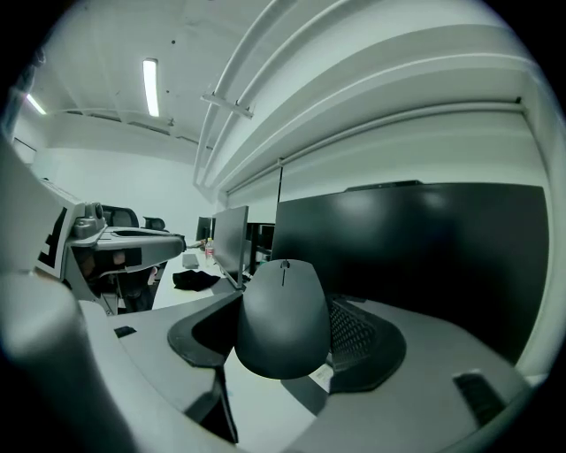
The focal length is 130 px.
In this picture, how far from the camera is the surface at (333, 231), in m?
Roughly 0.229 m.
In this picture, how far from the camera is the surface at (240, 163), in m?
Roughly 1.527 m.
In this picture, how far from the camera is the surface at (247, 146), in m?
Roughly 1.289 m.
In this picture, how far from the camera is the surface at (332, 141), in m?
Roughly 0.766 m.
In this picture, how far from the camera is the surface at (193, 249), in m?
Roughly 1.443 m.
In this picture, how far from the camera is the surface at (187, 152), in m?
Roughly 2.577 m.
